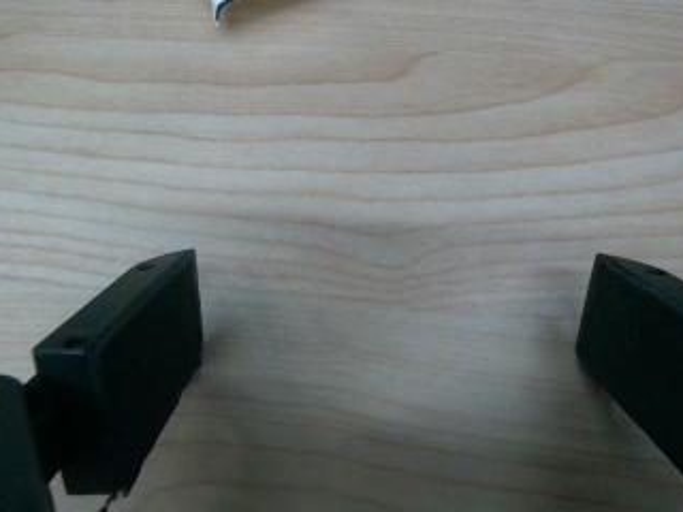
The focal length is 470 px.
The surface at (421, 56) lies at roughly 14.4 cm from the camera.
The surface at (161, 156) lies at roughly 12.7 cm from the camera.
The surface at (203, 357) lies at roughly 10.6 cm from the camera.
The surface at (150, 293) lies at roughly 7.3 cm from the camera.
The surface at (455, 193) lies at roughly 12.5 cm from the camera.
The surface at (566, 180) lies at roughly 12.7 cm from the camera.
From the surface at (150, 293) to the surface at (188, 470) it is 4.5 cm.
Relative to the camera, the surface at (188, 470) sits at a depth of 9.6 cm.
